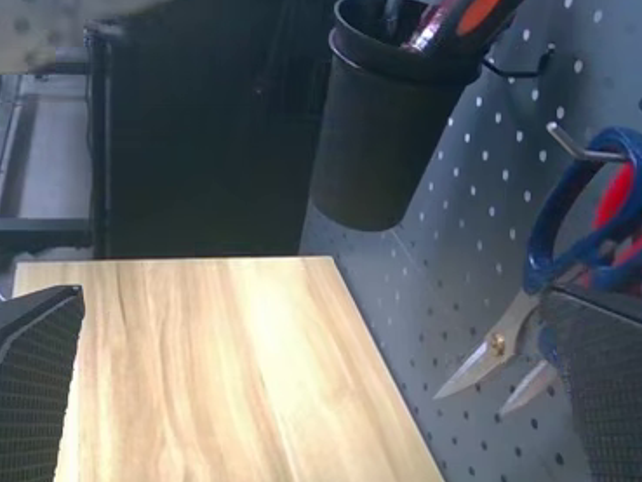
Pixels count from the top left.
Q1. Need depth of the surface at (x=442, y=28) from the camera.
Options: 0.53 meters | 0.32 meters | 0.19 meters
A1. 0.32 meters

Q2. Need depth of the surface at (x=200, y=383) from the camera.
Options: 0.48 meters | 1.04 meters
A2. 0.48 meters

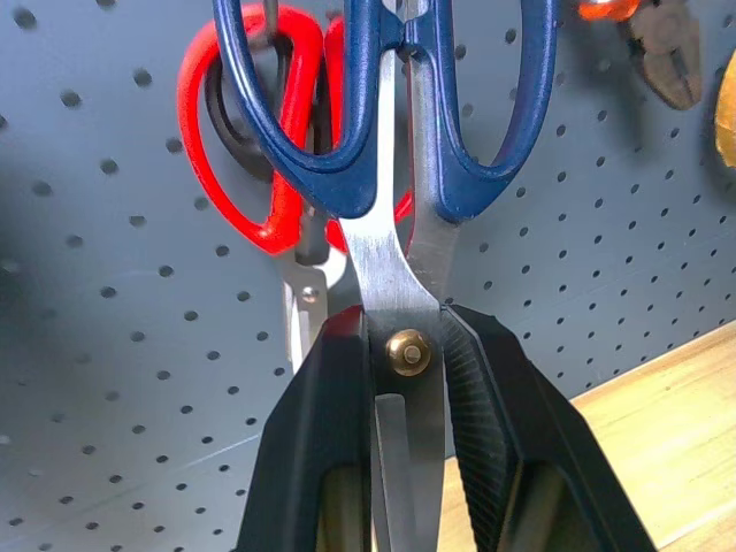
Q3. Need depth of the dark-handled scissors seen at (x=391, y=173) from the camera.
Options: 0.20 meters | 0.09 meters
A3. 0.09 meters

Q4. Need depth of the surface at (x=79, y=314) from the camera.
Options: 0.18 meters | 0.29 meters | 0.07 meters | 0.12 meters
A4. 0.18 meters

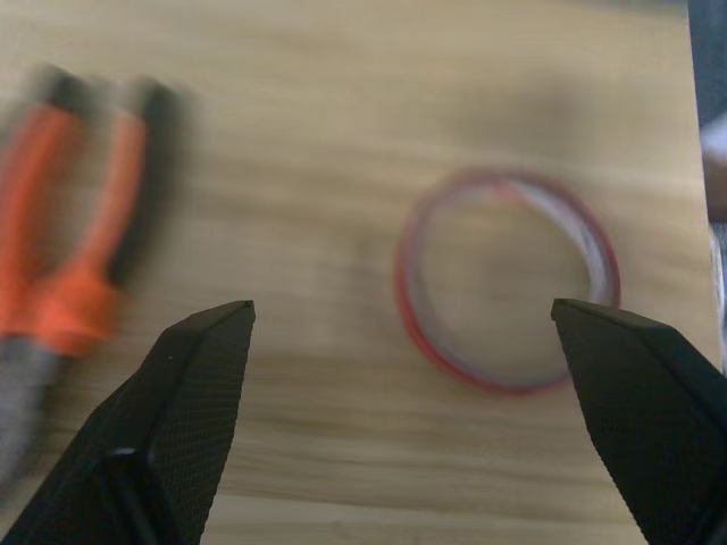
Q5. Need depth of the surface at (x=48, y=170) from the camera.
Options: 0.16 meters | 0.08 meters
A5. 0.16 meters

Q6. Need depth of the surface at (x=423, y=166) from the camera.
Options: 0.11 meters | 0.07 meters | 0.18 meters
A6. 0.18 meters

